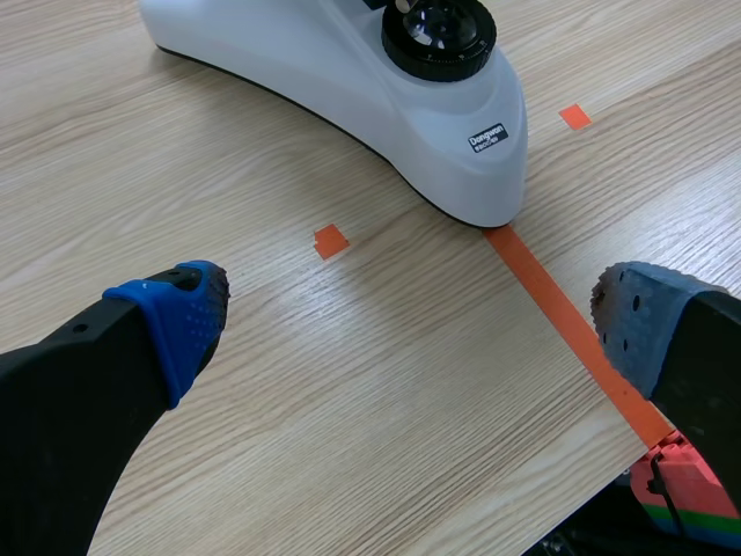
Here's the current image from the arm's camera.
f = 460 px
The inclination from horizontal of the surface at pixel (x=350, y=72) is 49°.
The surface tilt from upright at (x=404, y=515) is 90°.
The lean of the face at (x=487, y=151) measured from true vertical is 69°.
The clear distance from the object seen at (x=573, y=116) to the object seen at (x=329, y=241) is 0.194 meters.
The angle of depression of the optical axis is 67°.
